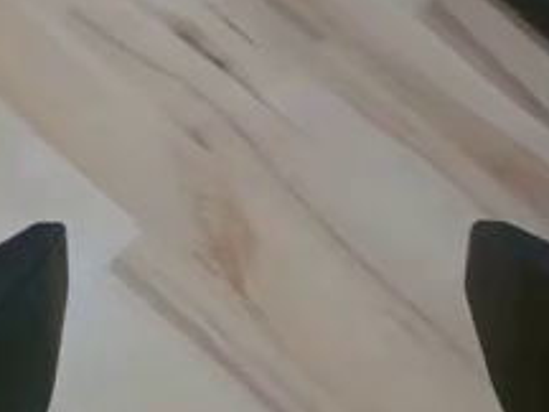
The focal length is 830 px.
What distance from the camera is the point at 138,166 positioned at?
319 millimetres

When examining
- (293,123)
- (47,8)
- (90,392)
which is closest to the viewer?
(90,392)

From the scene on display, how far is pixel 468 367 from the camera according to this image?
0.339m

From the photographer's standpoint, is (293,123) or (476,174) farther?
(476,174)

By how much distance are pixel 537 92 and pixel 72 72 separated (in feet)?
0.740

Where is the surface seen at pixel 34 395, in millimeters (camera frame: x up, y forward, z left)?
(-21, 92, 27)

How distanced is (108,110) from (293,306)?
0.105 meters

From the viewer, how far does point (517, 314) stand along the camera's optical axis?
9.7cm

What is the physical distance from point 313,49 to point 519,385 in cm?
28.9

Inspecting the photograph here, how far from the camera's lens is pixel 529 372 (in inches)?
3.75

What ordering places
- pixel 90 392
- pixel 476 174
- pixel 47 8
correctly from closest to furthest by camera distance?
pixel 90 392 → pixel 47 8 → pixel 476 174

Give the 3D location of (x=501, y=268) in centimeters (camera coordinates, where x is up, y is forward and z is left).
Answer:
(-0.7, 10.0, -2.6)

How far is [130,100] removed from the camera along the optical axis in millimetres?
328

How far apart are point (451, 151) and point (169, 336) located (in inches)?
6.18

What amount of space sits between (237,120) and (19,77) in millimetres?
91

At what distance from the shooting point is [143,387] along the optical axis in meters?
0.289

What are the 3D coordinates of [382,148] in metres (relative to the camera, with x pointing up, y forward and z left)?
(0.026, 0.364, -0.046)

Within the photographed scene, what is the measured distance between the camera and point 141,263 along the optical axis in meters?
0.305

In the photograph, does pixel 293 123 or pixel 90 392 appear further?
pixel 293 123

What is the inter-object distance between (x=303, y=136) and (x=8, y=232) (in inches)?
5.10

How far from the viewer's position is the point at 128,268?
0.303 meters

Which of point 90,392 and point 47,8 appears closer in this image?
point 90,392

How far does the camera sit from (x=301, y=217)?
33.7cm
